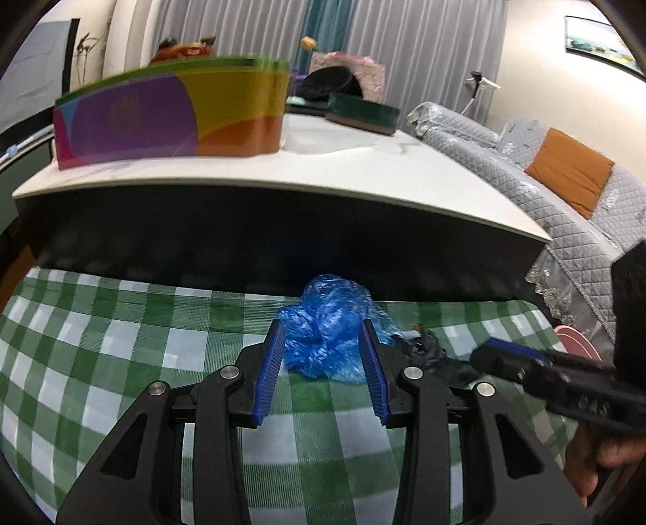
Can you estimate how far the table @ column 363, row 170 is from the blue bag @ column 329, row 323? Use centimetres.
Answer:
Best guess: 11.7 centimetres.
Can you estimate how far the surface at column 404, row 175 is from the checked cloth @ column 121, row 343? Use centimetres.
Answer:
Best guess: 26.5 centimetres.
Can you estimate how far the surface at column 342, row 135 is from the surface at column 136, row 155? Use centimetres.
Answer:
Best guess: 23.2 centimetres.
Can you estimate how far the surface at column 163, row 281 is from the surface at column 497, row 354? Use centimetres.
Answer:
Best guess: 24.8 centimetres.
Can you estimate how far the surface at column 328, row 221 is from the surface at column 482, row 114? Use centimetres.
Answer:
Best guess: 244.0 centimetres.
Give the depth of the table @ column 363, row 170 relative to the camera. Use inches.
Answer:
About 7.1 inches from the camera.
